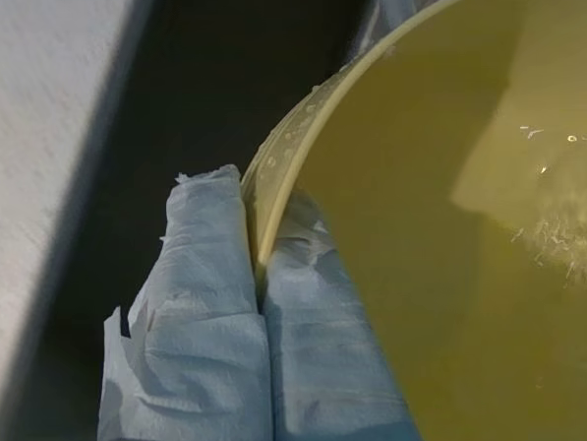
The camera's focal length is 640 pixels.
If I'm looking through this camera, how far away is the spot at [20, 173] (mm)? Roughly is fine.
303
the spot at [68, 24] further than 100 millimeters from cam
yes
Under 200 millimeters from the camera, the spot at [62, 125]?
no
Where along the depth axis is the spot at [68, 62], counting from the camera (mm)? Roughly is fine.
300
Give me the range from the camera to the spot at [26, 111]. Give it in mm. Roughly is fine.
307
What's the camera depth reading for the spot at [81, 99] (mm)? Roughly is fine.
294
